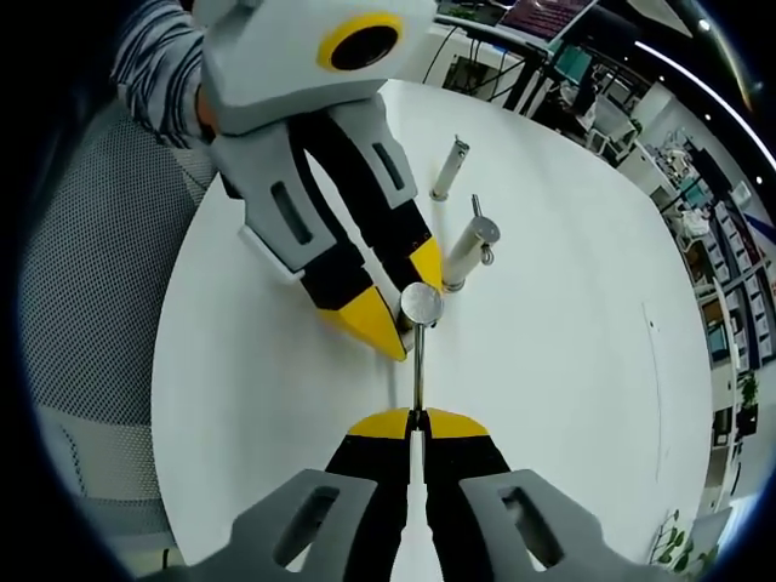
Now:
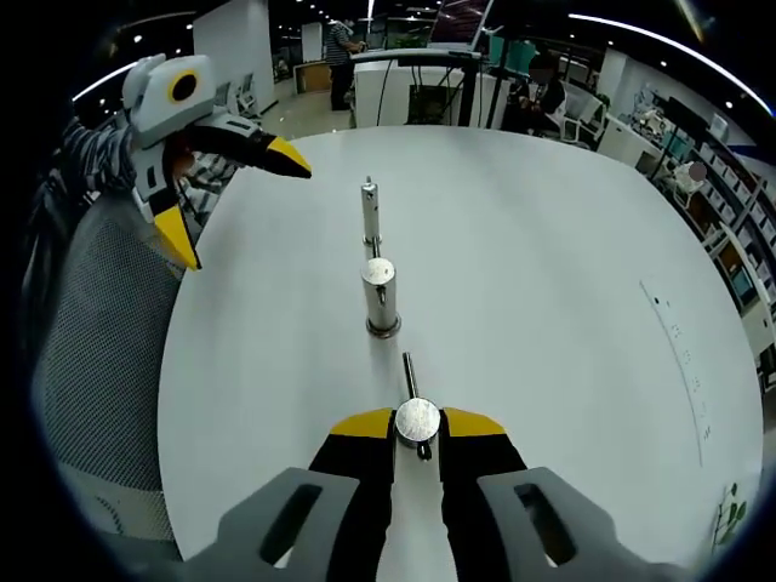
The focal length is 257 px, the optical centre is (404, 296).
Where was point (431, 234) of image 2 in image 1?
[490, 206]
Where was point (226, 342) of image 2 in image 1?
[266, 267]
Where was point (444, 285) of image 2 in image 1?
[500, 257]
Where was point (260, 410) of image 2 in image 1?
[305, 351]
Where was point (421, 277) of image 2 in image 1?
hidden
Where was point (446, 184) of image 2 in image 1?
[502, 164]
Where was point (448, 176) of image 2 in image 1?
[503, 156]
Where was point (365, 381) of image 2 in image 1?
[428, 333]
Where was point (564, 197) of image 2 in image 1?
[595, 208]
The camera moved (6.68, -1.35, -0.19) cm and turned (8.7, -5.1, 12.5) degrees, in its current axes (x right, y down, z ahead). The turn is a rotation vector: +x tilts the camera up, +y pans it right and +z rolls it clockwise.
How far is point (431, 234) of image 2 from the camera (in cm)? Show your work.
Match in image 1: (490, 206)
Lens distortion: too large to triangulate
Depth by eye ≈ 25.5 cm
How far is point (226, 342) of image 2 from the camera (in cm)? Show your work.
Match in image 1: (266, 267)
Lens distortion: too large to triangulate
Depth by eye ≈ 17.9 cm
